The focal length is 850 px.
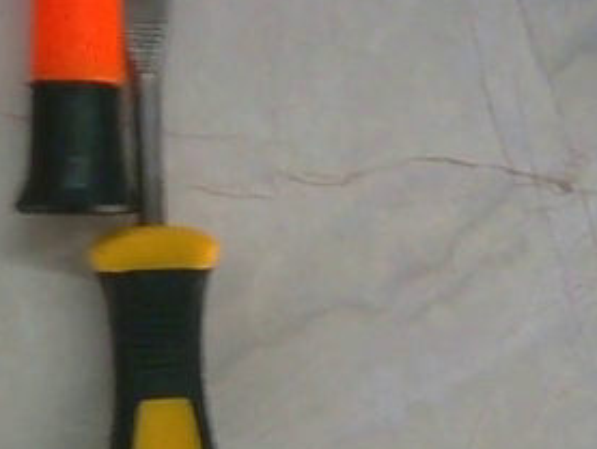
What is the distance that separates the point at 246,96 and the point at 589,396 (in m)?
0.074

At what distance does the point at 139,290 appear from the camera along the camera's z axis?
10.8 cm

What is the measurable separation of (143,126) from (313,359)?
43mm

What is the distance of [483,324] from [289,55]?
51 millimetres

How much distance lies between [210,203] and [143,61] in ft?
0.072

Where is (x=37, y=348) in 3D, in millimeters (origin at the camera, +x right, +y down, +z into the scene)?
(-37, 17, 115)

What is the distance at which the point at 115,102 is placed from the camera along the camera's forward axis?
106mm

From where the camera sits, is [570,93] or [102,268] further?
[570,93]

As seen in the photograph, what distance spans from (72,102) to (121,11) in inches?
0.56

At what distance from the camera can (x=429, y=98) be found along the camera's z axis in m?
0.130

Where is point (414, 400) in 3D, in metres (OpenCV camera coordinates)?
(0.018, 0.027, 0.134)

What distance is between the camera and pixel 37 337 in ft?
0.377

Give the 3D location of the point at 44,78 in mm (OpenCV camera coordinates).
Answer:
(-31, -18, 102)

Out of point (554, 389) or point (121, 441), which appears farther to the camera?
point (554, 389)

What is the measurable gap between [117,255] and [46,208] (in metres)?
0.011

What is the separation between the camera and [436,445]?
0.444ft

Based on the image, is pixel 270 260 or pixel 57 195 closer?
pixel 57 195

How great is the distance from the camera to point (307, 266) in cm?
12.6

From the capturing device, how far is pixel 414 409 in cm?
13.4

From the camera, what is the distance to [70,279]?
116 mm

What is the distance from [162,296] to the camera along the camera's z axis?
0.108 metres
